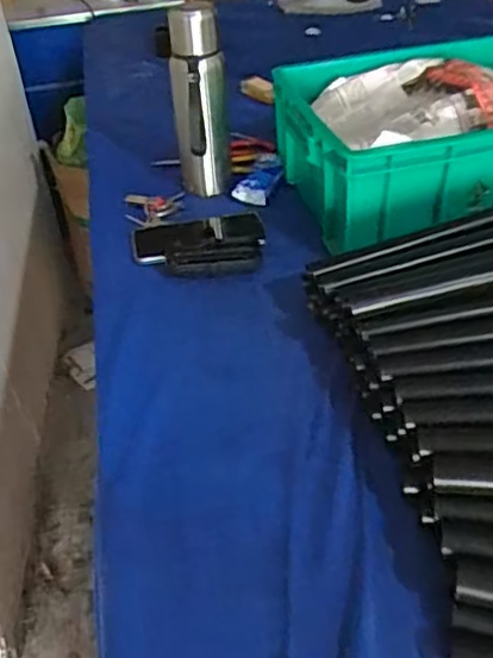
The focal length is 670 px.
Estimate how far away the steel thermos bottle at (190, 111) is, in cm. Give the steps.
Edge pixels: (182, 4), (217, 196)
Actual size ≈ 26.4 cm
Size in the image = √((217 − 182)² + (196 − 4)²) = 195 px
Distance from the camera = focal length × actual size ÷ size in the image = 670 × 26.4 ÷ 195 = 90.7 cm
